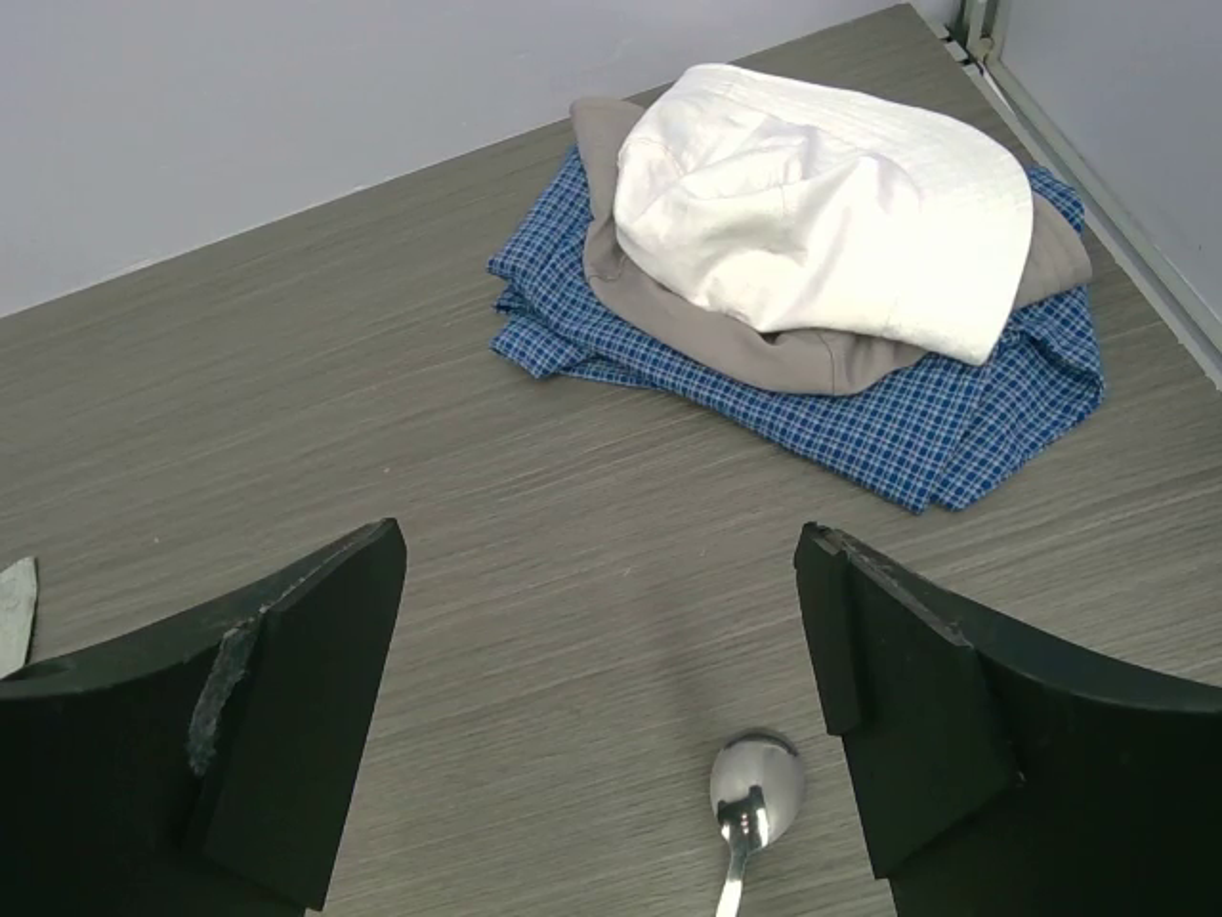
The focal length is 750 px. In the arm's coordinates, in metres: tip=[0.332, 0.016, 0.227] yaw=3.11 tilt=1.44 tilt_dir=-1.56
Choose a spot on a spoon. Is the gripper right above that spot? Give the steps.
Spoon: pixel (760, 780)
Spot straight below the gripper: (729, 751)
Error right in the picture ≈ 0.012 m
Error up in the picture ≈ -0.013 m
Picture right, in the arm's axes = (cos(yaw), sin(yaw)) = (cos(3.11), sin(3.11)) = (-1.000, 0.032)
Picture up, in the arm's axes = (-sin(yaw), cos(yaw)) = (-0.032, -1.000)
Move = error right × picture right + error up × picture up = 0.012 × (-1.000, 0.032) + (-0.013) × (-0.032, -1.000) = (-0.012, 0.013) m
Target = tip + move = (0.332, 0.016) + (-0.012, 0.013) = (0.320, 0.029) m
Distance to move = √((-0.012)² + 0.013²) = 0.018 m
Lined up (within 0.02 m)? 0.018 < 0.02, so yes
